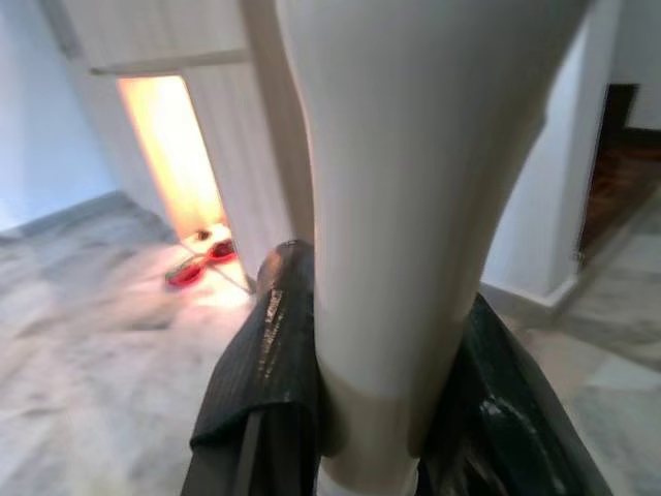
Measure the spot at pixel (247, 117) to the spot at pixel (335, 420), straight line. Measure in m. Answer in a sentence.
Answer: The straight-line distance between the spot at pixel (247, 117) and the spot at pixel (335, 420) is 0.976 metres.
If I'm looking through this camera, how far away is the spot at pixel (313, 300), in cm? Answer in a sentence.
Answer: Along the camera's viewing axis, the spot at pixel (313, 300) is 6.8 centimetres out.
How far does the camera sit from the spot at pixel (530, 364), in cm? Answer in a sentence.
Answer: In camera coordinates, the spot at pixel (530, 364) has a depth of 6.1 centimetres.
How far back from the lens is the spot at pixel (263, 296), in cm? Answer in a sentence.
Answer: Relative to the camera, the spot at pixel (263, 296) sits at a depth of 7.2 centimetres.
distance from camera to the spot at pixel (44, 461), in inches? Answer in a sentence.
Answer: The depth of the spot at pixel (44, 461) is 39.9 inches.
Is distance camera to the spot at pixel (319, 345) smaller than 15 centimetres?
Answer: Yep
